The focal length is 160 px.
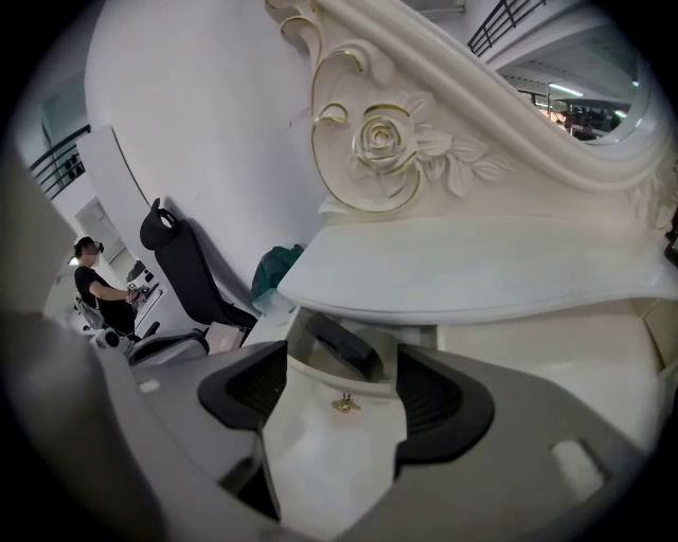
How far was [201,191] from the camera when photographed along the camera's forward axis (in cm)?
33.8

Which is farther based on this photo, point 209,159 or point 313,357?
point 209,159

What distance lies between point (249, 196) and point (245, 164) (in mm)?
70

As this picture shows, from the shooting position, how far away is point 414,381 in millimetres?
65

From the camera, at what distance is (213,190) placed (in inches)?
12.65

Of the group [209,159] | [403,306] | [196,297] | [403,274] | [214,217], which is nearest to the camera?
[403,306]

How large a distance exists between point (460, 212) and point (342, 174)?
145mm

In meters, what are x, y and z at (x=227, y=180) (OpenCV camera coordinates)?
(-0.259, -0.197, 0.287)

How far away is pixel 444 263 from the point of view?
0.124m

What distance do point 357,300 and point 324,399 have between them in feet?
0.425

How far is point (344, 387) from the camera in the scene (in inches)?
3.84

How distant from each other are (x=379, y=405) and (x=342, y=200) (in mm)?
238

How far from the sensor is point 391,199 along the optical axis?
0.582ft

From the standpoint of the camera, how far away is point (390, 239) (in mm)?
173

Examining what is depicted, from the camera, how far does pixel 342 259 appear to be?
0.173m

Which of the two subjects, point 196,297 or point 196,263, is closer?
point 196,263

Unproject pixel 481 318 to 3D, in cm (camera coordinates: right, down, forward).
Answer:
(9.4, 3.4, 8.5)

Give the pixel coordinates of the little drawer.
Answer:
[317, 450]
